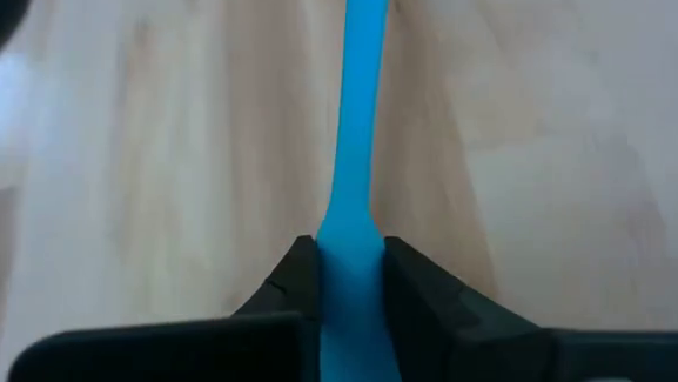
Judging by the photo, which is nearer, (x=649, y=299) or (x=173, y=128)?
(x=649, y=299)

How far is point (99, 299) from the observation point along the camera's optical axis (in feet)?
0.434

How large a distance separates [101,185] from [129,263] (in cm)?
3.7

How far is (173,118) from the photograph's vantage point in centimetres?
15.0

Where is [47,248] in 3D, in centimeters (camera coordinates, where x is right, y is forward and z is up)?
(-11.5, 14.5, -2.3)

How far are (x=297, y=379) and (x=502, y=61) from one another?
0.122 metres

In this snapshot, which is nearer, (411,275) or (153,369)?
(153,369)

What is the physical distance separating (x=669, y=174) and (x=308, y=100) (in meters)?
0.110

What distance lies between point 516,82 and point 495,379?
0.100m

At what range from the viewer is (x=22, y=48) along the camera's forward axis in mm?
187

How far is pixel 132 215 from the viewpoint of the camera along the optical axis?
0.140 m

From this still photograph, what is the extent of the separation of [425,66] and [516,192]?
5.2 cm

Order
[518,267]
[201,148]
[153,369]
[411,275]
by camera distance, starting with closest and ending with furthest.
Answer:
[153,369] < [411,275] < [518,267] < [201,148]

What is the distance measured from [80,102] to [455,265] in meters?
0.170

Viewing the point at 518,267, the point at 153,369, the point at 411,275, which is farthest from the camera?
the point at 518,267

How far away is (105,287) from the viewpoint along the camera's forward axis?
133 millimetres

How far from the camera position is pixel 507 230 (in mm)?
109

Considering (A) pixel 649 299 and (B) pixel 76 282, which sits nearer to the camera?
(A) pixel 649 299

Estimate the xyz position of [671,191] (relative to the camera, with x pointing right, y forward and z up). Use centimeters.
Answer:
(8.9, 10.3, 0.0)

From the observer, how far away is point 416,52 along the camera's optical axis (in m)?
0.133

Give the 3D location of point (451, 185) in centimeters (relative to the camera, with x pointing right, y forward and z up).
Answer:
(3.4, 11.7, 0.2)

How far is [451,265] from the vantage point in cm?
10.9

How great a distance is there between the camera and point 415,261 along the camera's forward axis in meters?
0.088
